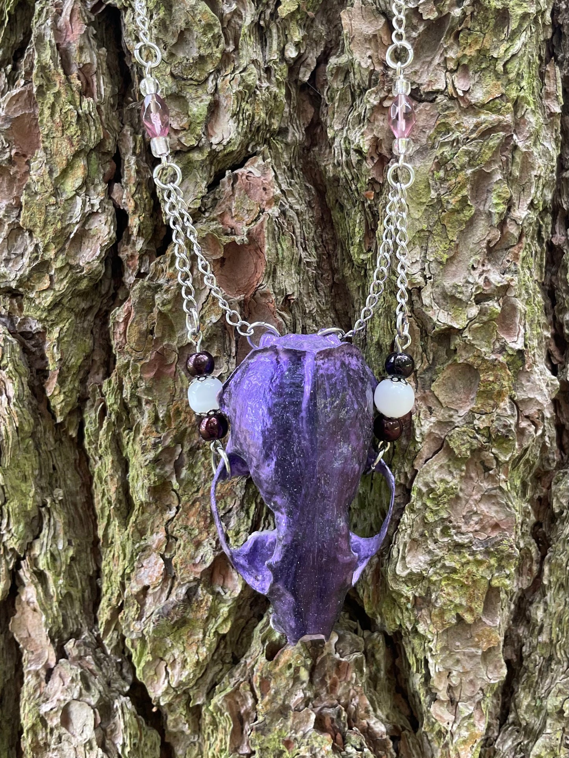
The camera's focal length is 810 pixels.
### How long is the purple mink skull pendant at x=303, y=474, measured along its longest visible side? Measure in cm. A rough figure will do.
About 6 cm, I think.

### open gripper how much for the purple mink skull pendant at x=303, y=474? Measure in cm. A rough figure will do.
My estimate is 4 cm.

